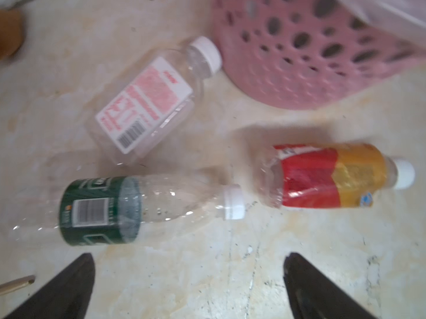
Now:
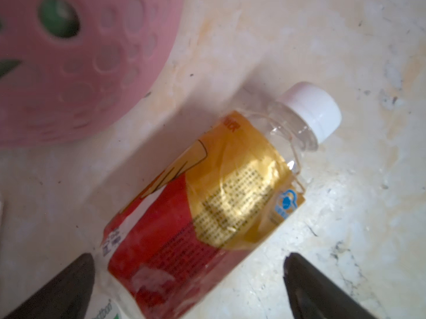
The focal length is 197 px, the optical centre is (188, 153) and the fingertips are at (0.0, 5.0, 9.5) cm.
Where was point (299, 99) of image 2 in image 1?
[399, 161]
